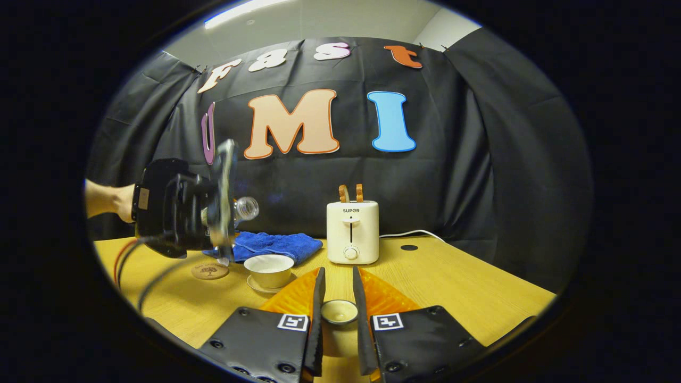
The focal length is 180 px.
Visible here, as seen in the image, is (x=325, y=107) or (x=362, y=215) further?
(x=325, y=107)

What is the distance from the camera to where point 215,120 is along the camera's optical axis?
572 millimetres

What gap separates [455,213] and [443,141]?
0.331m

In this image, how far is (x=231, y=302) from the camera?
18.3 cm

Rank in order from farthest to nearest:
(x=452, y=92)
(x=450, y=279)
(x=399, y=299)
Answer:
(x=452, y=92), (x=450, y=279), (x=399, y=299)

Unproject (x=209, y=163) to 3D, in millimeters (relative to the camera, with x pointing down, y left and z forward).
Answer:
(-178, 623, 606)

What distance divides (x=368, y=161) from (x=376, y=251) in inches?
14.32

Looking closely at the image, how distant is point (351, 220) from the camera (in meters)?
0.371

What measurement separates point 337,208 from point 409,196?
33.0 centimetres

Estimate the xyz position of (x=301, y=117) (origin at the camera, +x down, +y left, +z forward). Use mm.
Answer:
(-346, 152, 576)

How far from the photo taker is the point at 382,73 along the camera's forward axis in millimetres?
567

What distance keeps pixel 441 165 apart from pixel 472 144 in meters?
0.189

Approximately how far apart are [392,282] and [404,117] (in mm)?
637

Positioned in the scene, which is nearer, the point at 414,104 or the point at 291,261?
the point at 291,261

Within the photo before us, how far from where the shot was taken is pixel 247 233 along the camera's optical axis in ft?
1.823

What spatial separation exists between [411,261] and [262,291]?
35.4 cm

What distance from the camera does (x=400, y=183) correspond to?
0.587 meters

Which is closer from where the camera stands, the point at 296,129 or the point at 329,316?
the point at 329,316

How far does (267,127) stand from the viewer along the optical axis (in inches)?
22.67

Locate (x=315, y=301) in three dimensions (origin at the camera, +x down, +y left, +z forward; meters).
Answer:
(0.074, 0.016, 0.085)

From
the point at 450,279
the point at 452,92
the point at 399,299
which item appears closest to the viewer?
the point at 399,299

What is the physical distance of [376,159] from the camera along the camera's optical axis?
59.4 centimetres

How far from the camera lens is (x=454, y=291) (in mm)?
206
